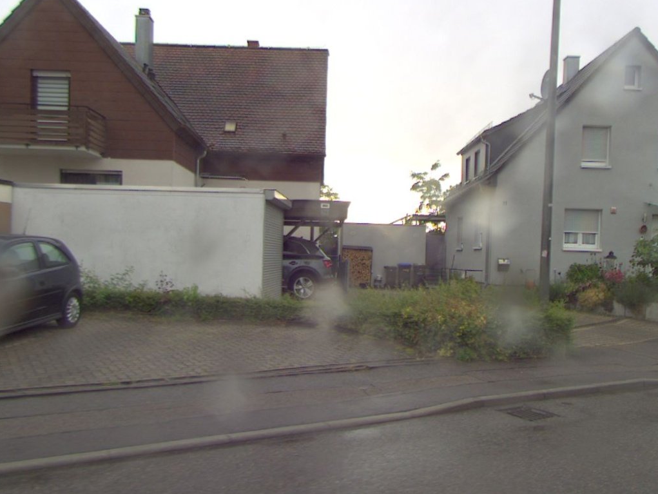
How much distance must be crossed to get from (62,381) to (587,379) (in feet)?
20.7

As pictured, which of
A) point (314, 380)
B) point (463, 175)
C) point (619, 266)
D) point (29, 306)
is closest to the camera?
point (314, 380)

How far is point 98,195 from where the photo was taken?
41.9 feet

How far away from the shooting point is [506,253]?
20.9m

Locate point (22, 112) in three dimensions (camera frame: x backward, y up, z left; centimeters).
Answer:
(-1717, 345, 819)

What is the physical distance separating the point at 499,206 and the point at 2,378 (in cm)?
1704

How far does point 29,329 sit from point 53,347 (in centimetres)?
141

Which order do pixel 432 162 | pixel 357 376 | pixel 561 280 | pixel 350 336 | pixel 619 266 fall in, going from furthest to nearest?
1. pixel 432 162
2. pixel 619 266
3. pixel 561 280
4. pixel 350 336
5. pixel 357 376

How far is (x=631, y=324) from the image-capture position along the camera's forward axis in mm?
14620

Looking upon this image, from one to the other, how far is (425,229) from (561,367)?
2346 centimetres

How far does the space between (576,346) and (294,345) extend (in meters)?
5.10

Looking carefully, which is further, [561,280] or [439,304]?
[561,280]

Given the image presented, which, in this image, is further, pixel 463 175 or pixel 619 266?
pixel 463 175

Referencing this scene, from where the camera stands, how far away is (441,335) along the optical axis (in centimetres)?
918

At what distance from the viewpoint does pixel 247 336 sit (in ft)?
31.9

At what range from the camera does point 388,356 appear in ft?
28.1

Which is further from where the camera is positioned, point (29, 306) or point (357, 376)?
point (29, 306)

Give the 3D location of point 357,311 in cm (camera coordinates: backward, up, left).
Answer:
(-1110, -108, -50)

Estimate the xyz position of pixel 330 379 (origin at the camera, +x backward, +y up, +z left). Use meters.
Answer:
(-7.36, -1.49, -0.02)

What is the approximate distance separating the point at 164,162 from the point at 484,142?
11529 mm

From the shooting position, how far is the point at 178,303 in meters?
12.3

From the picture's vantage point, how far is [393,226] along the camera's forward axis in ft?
89.9

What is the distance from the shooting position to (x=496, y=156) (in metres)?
21.7
